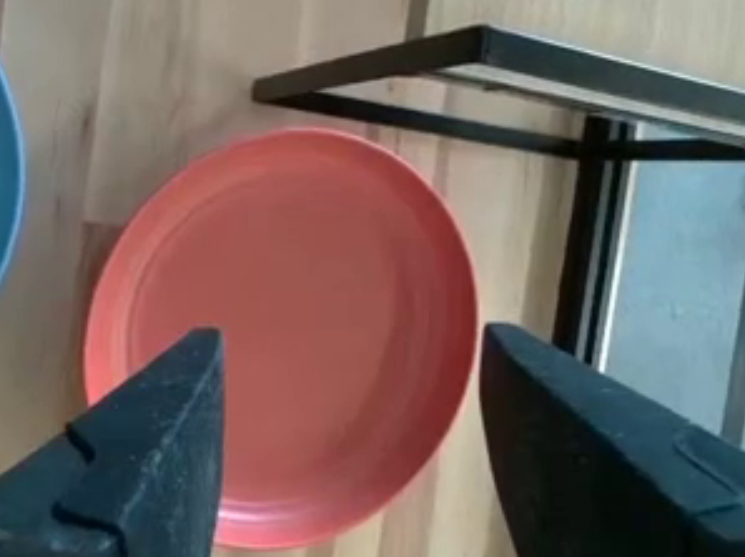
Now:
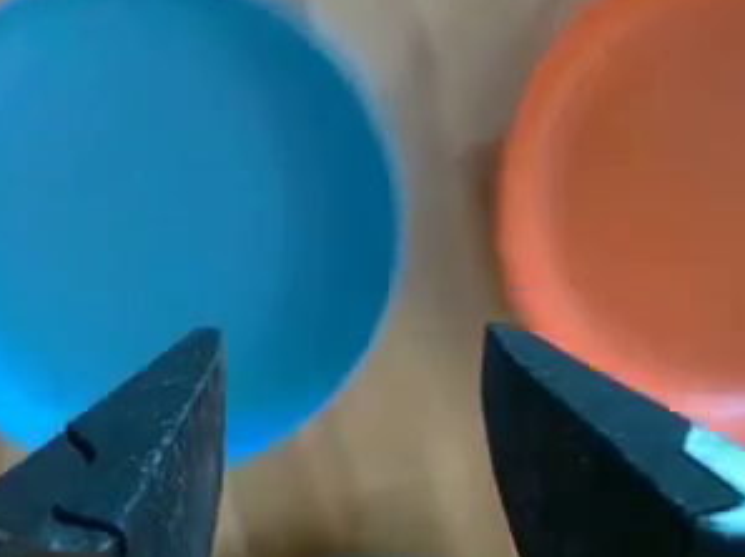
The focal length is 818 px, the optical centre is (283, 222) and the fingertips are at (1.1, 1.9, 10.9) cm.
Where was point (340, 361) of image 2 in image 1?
out of view
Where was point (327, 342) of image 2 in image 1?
out of view
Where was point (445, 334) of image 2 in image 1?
[12, 369]
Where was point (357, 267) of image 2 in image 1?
out of view
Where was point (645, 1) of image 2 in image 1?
[283, 156]
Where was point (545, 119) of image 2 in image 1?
[166, 222]
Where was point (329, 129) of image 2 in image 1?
out of view
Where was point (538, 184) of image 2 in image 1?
[139, 271]
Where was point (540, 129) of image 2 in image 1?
[158, 229]
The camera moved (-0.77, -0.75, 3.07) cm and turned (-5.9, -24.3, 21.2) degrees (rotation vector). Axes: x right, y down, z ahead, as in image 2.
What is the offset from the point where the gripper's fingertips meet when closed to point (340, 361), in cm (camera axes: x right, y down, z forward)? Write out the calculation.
Match in image 1: out of view, so can't triangulate
Depth by eye ≈ 32.2 cm
Right of the camera = (x − centre x) × depth / focal length = (340 − 283) × 32.2 / 818 = 2.2 cm
Down from the camera = (y − centre y) × depth / focal length = (361 − 222) × 32.2 / 818 = 5.5 cm
Offset = (right, down, depth) − fingertips = (2.2, 5.5, 32.2) − (1.1, 1.9, 10.9) = (1.1, 3.6, 21.3) cm
Would closing now pinch that exact spot? no
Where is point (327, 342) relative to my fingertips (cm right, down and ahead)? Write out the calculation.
Match in image 1: out of view, so can't triangulate
Depth by eye ≈ 32.7 cm
Right of the camera = (x − centre x) × depth / focal length = (327 − 283) × 32.7 / 818 = 1.8 cm
Down from the camera = (y − centre y) × depth / focal length = (342 − 222) × 32.7 / 818 = 4.8 cm
Offset = (right, down, depth) − fingertips = (1.8, 4.8, 32.7) − (1.1, 1.9, 10.9) = (0.7, 2.9, 21.8) cm
Would closing now pinch that exact spot? no
